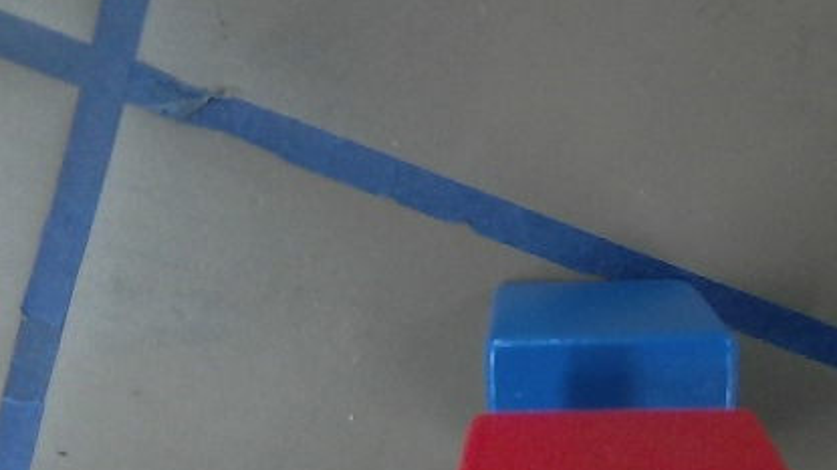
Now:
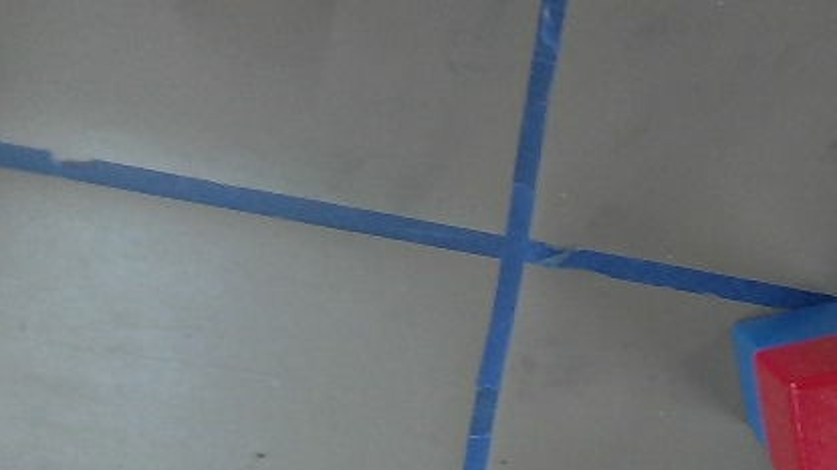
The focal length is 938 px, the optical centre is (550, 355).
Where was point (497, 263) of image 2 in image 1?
[72, 93]
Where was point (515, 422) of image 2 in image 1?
[88, 388]
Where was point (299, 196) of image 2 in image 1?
out of view
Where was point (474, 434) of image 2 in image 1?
[15, 397]
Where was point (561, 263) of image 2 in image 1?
[192, 115]
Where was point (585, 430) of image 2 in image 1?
[214, 424]
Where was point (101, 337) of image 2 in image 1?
out of view
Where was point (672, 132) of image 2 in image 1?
out of view
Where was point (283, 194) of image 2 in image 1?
out of view
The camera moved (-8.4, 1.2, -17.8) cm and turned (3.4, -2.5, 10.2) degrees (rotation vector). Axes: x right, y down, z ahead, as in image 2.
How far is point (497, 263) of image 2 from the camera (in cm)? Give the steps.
In image 1: (72, 93)
Lens distortion: small
With the camera's turn undone = (72, 93) rotated by (-3.4, 2.5, -10.2) degrees = (95, 238)
Parallax in x = 95 - 497 = -402 px
Pixels from centre = 95 - 550 = -455 px
Depth = (focal length × move right - pixels from centre × move ahead) / parallax = (938 × (-8.4) - (-455) × (-17.8)) / (-402) = (-7879.2 - 8099) / (-402) = -15978.2 / (-402) = 39.7 cm
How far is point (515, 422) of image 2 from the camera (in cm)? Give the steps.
In image 1: (88, 388)
Lens distortion: small
With the camera's turn undone = (88, 388) rotated by (-3.4, 2.5, -10.2) degrees = (153, 519)
Parallax in x = 153 - 515 = -362 px
Pixels from centre = 153 - 550 = -397 px
Depth = (focal length × move right - pixels from centre × move ahead) / parallax = (938 × (-8.4) - (-397) × (-17.8)) / (-362) = (-7879.2 - 7066.6) / (-362) = -14945.8 / (-362) = 41.3 cm
